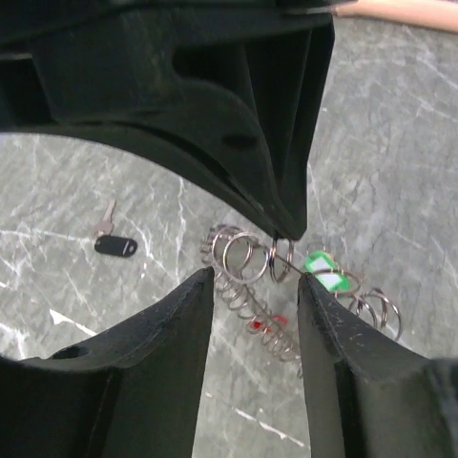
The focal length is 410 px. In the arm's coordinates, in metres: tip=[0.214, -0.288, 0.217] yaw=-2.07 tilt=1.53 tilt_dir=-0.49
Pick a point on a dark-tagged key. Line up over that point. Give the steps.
Dark-tagged key: pixel (111, 245)
Where the gripper would land: (255, 279)
Offset right in the image ≈ -0.207 m
Offset up in the image ≈ 0.169 m
Image right, in the arm's axes = (cos(yaw), sin(yaw)) = (cos(-2.07), sin(-2.07)) = (-0.479, -0.878)
Image up, in the arm's axes = (-sin(yaw), cos(yaw)) = (0.878, -0.479)
Move = offset right * image right + offset up * image up = -0.207 * (-0.479, -0.878) + 0.169 * (0.878, -0.479) = (0.248, 0.101) m
Goal = tip + move = (0.214, -0.288) + (0.248, 0.101) = (0.462, -0.187) m
Length of the move = sqrt(0.248^2 + 0.101^2) = 0.268 m
Lined up already (within 0.02 m)? 0.268 >= 0.02, so no
